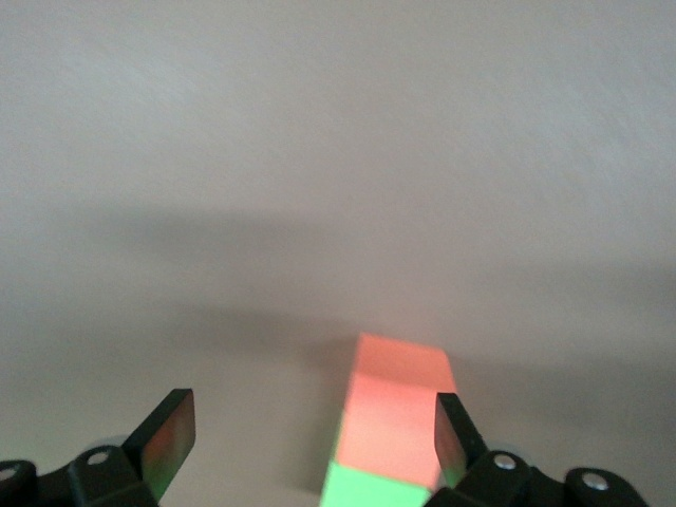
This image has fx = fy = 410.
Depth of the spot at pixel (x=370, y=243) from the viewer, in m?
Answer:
That's 0.269 metres.
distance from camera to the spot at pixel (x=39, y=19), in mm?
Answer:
Estimated at 269 millimetres.
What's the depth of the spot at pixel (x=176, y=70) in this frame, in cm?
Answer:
I'd say 26.4 centimetres.
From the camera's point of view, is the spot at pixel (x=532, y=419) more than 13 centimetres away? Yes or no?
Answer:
Yes
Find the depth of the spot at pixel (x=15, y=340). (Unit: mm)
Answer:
Close to 325 millimetres.
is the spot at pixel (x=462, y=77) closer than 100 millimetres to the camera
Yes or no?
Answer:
No
